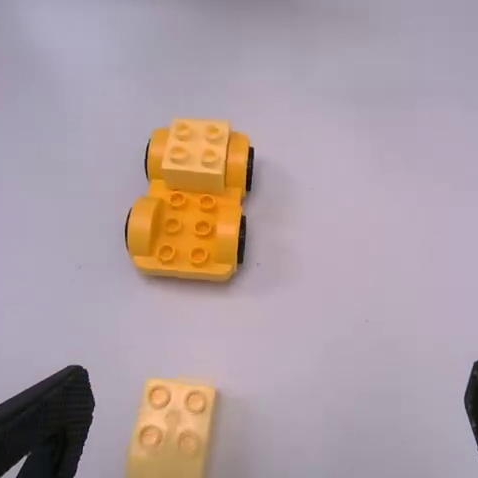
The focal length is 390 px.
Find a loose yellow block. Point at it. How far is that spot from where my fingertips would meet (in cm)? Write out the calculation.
Where the fingertips would meet: at (277, 386), depth: about 9.5 cm
Loose yellow block: at (171, 431), depth: about 16.4 cm
Forward = object depth - fingertip depth = 16.4 - 9.5 = 6.9 cm
Right of the fingertips: about -4.4 cm
Down from the fingertips: about 4.5 cm
Straight-line distance = sqrt(forward^2 + right^2 + down^2) = sqrt(6.9^2 + (-4.4)^2 + 4.5^2) = 9.3 cm
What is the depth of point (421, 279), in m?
0.229
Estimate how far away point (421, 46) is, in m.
0.327
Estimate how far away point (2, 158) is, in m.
0.241
